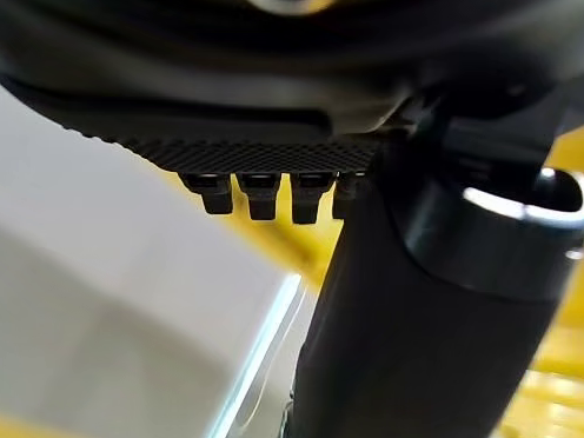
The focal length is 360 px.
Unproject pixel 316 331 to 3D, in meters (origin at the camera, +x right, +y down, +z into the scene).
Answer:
(0.006, 0.029, 0.088)

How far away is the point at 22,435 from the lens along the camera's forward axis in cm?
14.1

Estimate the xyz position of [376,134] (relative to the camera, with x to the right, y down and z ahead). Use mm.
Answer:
(16, -16, 71)

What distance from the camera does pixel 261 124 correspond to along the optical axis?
6.4 centimetres

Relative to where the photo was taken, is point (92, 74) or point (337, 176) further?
point (337, 176)

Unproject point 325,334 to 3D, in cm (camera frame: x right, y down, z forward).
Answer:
(0.8, 2.8, 8.4)

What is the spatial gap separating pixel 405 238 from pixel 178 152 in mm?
56

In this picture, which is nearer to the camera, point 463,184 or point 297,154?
point 463,184

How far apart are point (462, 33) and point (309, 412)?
8.3 cm

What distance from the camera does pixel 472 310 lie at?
0.061 metres

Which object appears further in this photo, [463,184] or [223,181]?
[223,181]

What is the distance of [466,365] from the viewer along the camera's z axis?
6.5 cm

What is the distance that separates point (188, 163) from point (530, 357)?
8.7 centimetres

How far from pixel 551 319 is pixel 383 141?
0.144ft

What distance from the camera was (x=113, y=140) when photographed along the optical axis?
0.070m

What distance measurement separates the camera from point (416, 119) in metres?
0.063

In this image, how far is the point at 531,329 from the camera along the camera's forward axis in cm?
6.2

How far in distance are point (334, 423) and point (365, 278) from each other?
36 millimetres

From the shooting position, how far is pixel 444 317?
6.3cm

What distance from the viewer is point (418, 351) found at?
0.221 feet

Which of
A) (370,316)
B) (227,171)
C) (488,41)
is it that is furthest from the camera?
(227,171)

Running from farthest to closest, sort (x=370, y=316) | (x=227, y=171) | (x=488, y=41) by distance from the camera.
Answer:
(x=227, y=171) > (x=370, y=316) > (x=488, y=41)
